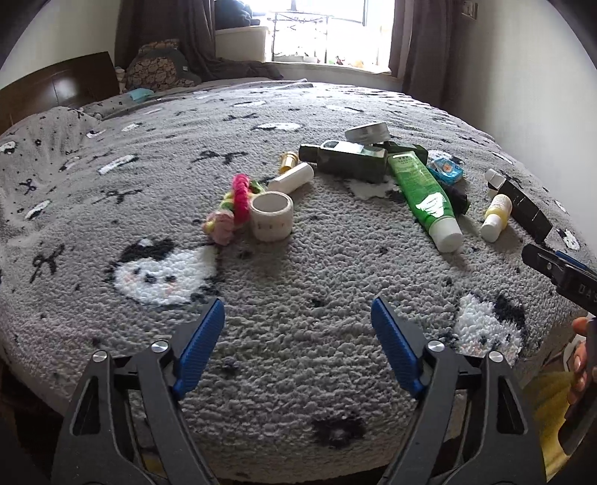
**Question:** distance from the spot at pixel (146, 209) to the spot at pixel (467, 156), in centimeters? Number only.
**Answer:** 57.5

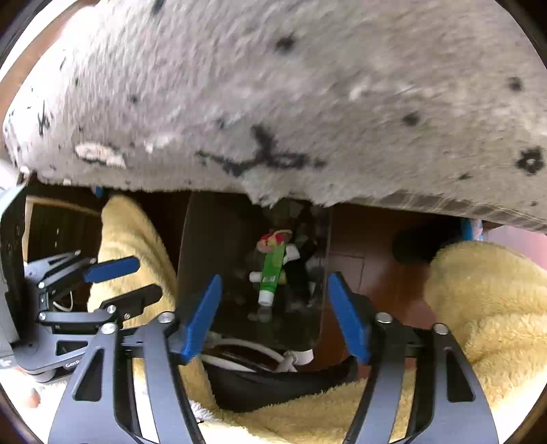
**Question:** distance from the spot at pixel (312, 357) to the spot at pixel (195, 82), in centimeters? Number only.
**Answer:** 47.1

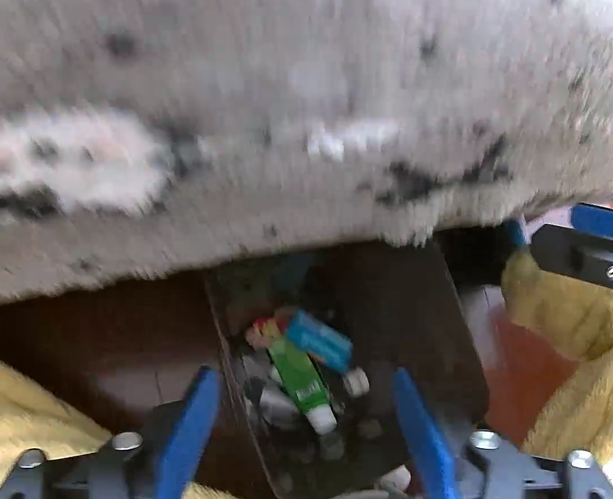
**Question:** distance from the spot at pixel (503, 246) to the spot at pixel (89, 316), in centimeters? Number only.
**Answer:** 59.3

